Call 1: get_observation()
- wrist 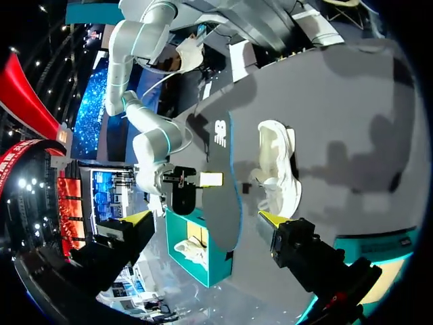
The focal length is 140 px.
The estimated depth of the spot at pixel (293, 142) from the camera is 15 in.
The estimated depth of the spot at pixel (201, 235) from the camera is 27 in.
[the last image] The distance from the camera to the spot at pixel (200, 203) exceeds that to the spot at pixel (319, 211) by 17 in.
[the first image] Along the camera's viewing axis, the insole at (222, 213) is 9 in out.
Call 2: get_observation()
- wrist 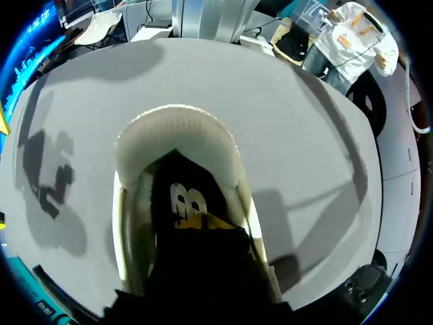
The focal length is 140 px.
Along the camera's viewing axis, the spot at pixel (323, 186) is 7 in out.
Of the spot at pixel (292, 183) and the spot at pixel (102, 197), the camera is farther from the spot at pixel (292, 183).
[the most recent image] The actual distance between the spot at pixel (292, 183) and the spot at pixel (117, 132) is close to 9 in.
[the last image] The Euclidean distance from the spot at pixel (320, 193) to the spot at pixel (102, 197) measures 12 in.
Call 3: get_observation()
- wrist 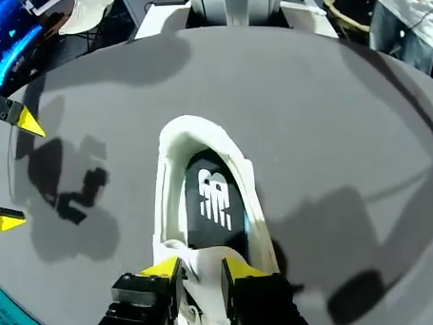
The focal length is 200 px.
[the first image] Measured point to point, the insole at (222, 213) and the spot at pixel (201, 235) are 22 in apart.
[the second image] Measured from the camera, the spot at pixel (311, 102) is 9 in away.
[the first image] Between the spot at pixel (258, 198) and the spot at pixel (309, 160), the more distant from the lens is the spot at pixel (258, 198).
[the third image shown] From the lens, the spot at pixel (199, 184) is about 8 in away.
